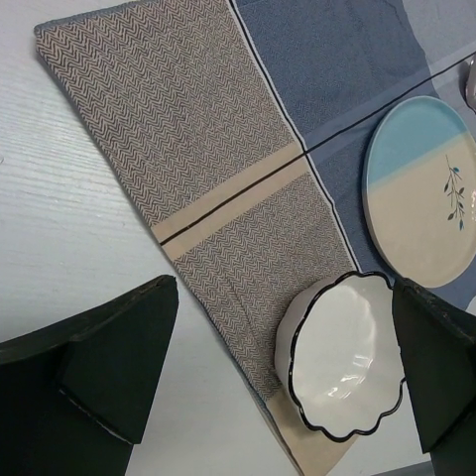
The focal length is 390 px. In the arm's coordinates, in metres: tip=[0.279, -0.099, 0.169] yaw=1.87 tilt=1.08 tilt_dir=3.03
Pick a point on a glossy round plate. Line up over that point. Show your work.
Glossy round plate: pixel (424, 193)
Where the gripper would land: (160, 275)
Offset right in the picture: about 0.279 m
Offset up in the picture: about 0.084 m
Picture right, in the arm's axes = (cos(yaw), sin(yaw)) = (cos(1.87), sin(1.87)) = (-0.295, 0.956)
Picture up, in the arm's axes = (-sin(yaw), cos(yaw)) = (-0.956, -0.295)
Move = offset right * picture right + offset up * picture up = 0.279 * (-0.295, 0.956) + 0.084 * (-0.956, -0.295) = (-0.163, 0.242) m
Target = tip + move = (0.279, -0.099) + (-0.163, 0.242) = (0.116, 0.143) m
Distance to move = sqrt((-0.163)^2 + 0.242^2) = 0.292 m
Lined up before the move (within 0.02 m)? 0.292 >= 0.02, so no
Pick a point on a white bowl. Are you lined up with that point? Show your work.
White bowl: pixel (338, 361)
Where the gripper would land: (160, 275)
Offset right in the picture: about 0.162 m
Offset up in the picture: about -0.082 m
Picture right, in the arm's axes = (cos(yaw), sin(yaw)) = (cos(1.87), sin(1.87)) = (-0.295, 0.956)
Picture up, in the arm's axes = (-sin(yaw), cos(yaw)) = (-0.956, -0.295)
Move = offset right * picture right + offset up * picture up = 0.162 * (-0.295, 0.956) + (-0.082) * (-0.956, -0.295) = (0.031, 0.179) m
Target = tip + move = (0.279, -0.099) + (0.031, 0.179) = (0.310, 0.080) m
Distance to move = sqrt(0.031^2 + 0.179^2) = 0.182 m
Lined up (within 0.02 m)? 0.182 >= 0.02, so no
